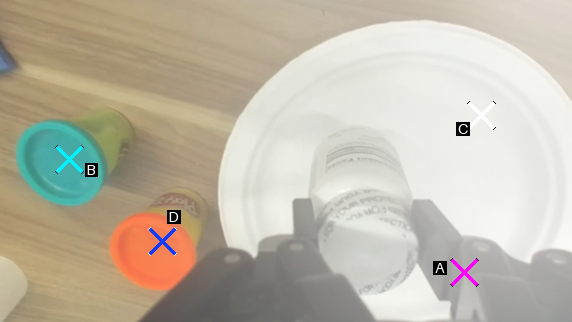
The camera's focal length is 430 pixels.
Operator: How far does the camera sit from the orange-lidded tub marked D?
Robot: 0.248 m.
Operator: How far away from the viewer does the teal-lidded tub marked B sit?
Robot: 0.239 m.
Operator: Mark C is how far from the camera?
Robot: 0.246 m.
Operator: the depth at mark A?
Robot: 0.116 m.
